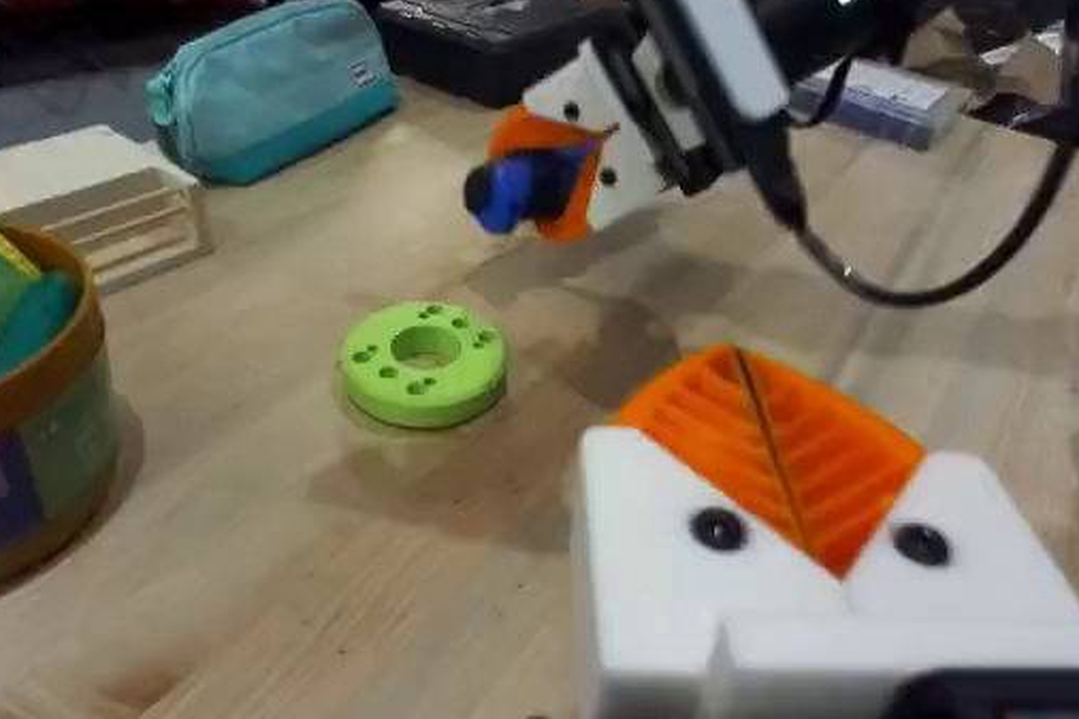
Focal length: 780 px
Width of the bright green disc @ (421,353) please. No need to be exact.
0.09 meters
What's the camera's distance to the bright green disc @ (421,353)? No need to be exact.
0.44 meters
